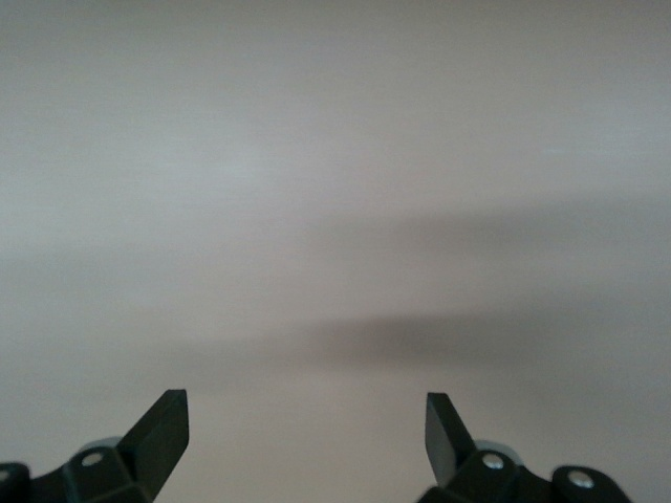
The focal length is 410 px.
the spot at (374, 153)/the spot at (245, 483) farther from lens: The spot at (245, 483)
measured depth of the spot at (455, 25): 25 centimeters
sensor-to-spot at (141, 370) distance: 30 centimeters
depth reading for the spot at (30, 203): 29 centimeters
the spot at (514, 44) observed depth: 25 centimeters
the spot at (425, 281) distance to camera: 27 centimeters
